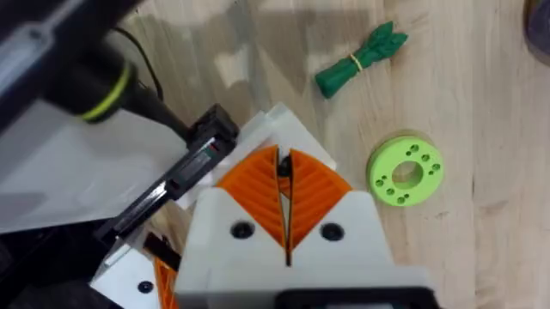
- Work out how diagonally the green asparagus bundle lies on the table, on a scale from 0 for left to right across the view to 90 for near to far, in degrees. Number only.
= 38
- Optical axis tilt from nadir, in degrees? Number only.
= 22
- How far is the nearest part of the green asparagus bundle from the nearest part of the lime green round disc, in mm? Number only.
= 87
